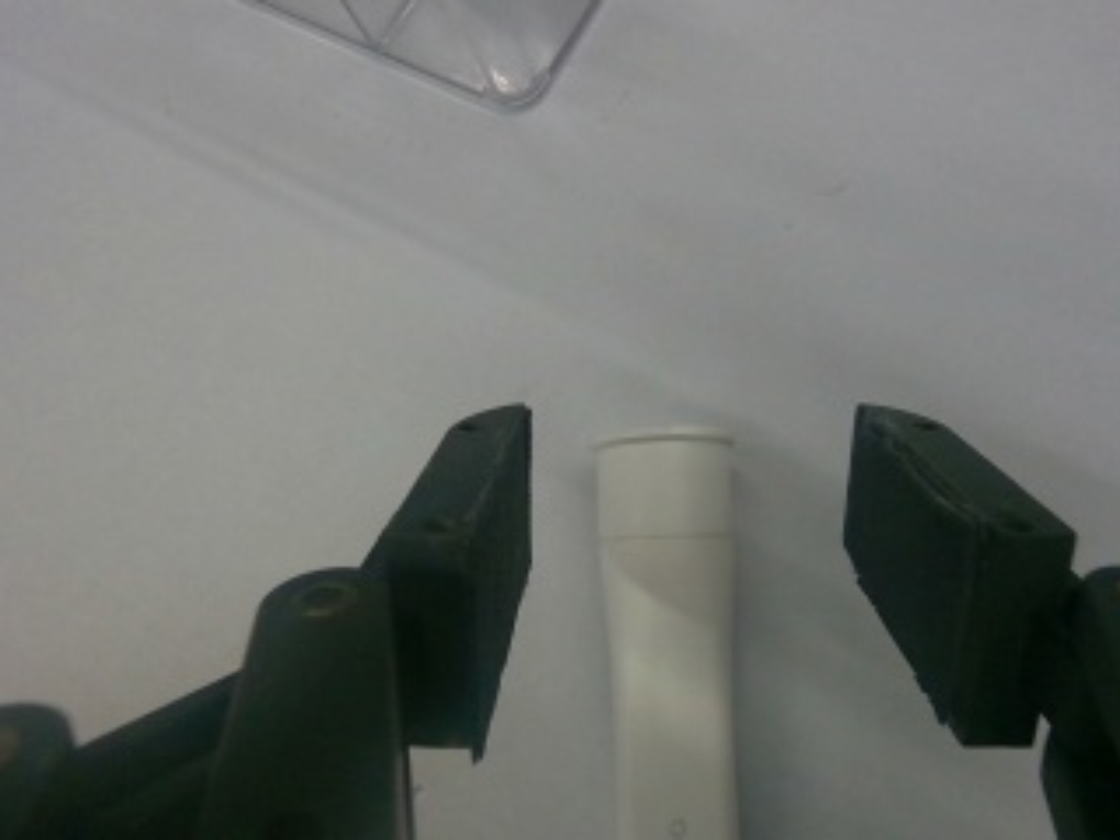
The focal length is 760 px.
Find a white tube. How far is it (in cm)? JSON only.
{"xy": [670, 631], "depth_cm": 14.2}
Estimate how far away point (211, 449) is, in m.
0.171
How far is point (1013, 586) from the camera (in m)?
0.071
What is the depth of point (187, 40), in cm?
19.6
